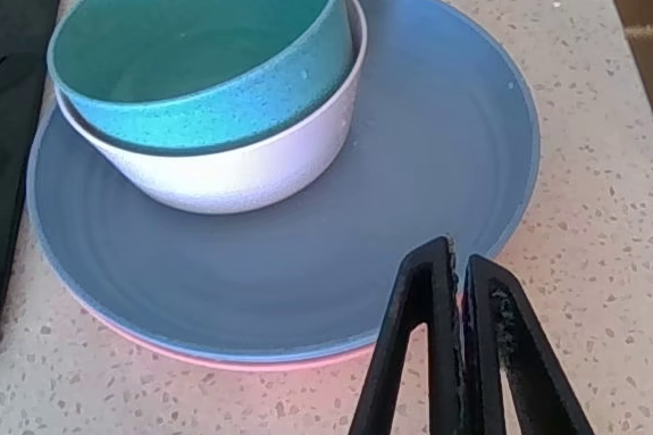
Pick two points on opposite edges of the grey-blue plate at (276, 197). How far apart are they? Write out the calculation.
True size: about 19.4 cm
Endpoints: (72, 291), (525, 84)
Apparent size = sqrt((525 - 72)^2 + (291 - 84)^2) = 498 px
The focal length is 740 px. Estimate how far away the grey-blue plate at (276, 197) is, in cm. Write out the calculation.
Depth = focal length * true size / apparent size = 740 * 19.4 / 498 = 28.8 cm
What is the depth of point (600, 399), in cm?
28.1
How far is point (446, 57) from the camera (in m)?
0.331
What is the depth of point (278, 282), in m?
0.295
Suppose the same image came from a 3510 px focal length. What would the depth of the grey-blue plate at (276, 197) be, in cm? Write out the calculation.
Depth = focal length * true size / apparent size = 3510 * 19.4 / 498 = 136.7 cm
